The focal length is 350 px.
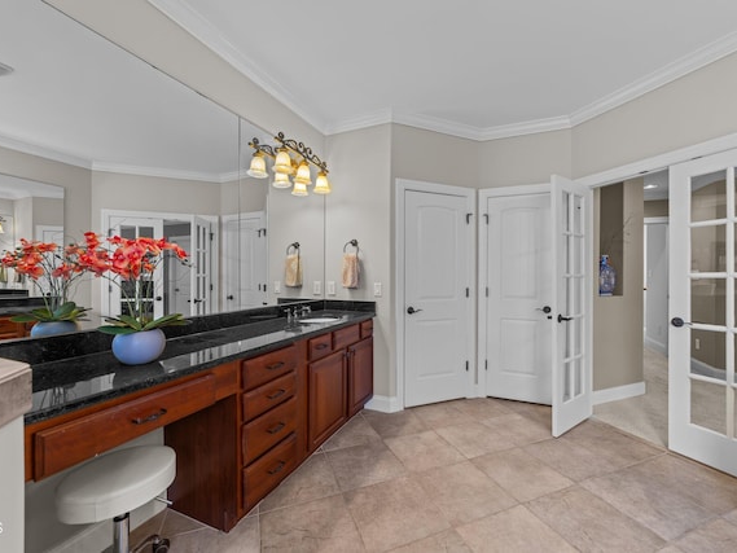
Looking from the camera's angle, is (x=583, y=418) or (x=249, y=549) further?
(x=583, y=418)

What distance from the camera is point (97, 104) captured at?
1.65 metres

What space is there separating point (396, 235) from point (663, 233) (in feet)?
15.2

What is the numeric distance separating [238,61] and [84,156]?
1218mm

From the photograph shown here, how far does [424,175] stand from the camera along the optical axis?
3.23 meters

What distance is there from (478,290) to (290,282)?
1823 mm

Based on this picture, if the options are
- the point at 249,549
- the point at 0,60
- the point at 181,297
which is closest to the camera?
the point at 0,60

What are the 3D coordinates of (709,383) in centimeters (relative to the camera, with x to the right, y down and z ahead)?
(224, 71, 224)

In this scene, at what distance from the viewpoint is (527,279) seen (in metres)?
3.27

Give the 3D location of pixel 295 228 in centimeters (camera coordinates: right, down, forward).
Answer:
(-66, -44, 315)

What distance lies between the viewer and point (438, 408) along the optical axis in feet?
10.4

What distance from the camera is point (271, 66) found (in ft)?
8.13

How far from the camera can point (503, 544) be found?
1607mm

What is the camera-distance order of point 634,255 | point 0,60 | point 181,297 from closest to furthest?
1. point 0,60
2. point 181,297
3. point 634,255

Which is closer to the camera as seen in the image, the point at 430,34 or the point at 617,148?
the point at 430,34

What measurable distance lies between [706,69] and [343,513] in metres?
3.55

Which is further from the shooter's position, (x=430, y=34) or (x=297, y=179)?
(x=297, y=179)

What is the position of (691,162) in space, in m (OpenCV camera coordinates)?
(2.20, -0.78, 2.32)

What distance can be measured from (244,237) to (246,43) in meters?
1.25

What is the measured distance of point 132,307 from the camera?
1714 mm

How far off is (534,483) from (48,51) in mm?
3224

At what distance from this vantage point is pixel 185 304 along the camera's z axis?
2031 millimetres

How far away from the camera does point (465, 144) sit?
11.2ft
